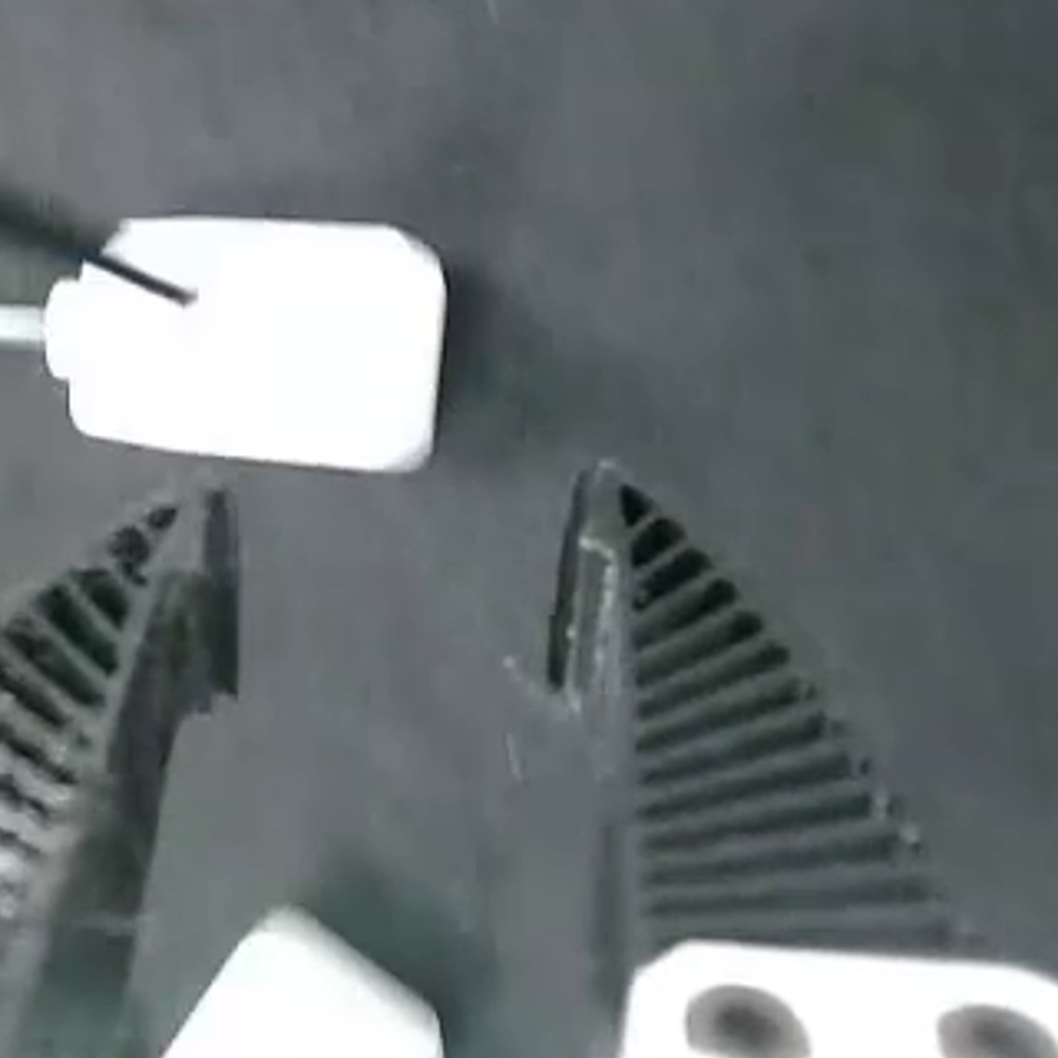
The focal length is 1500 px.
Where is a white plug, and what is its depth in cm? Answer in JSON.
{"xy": [299, 358], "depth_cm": 19.5}
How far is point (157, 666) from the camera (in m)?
0.11
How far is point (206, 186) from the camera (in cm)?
22.1
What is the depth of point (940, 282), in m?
0.19
